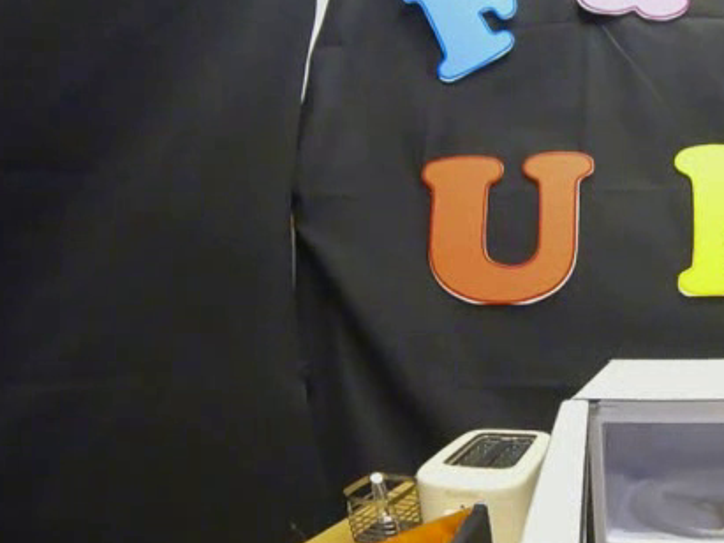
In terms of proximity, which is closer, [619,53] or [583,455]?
[583,455]

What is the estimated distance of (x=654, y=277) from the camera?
0.867m

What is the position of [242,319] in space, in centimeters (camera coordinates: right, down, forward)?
(-23.5, 9.8, 106.3)

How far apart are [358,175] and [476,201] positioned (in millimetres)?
253

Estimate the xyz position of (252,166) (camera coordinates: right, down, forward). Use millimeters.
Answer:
(-230, -222, 1097)

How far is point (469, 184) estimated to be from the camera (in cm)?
105.4

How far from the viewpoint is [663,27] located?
90.4 centimetres

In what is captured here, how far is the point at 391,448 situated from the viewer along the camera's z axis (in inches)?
43.08

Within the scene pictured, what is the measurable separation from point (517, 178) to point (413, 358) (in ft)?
1.407

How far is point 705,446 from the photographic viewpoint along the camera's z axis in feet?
1.829

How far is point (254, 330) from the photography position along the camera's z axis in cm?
107.8

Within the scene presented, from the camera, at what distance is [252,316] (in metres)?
1.078

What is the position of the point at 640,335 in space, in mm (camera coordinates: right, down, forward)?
(469, 129, 869)

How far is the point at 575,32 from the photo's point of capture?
995 millimetres

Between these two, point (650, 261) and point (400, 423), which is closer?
point (650, 261)

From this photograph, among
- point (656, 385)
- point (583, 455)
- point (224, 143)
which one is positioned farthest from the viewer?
point (224, 143)

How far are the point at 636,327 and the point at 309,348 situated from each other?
2.113 ft

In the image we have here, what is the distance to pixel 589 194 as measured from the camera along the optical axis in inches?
37.15

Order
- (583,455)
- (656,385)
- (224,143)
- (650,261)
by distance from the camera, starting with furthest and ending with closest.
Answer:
(224,143) > (650,261) > (656,385) > (583,455)

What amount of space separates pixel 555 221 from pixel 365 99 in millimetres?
509

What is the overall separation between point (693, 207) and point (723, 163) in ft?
0.362

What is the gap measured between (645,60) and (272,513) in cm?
124.6
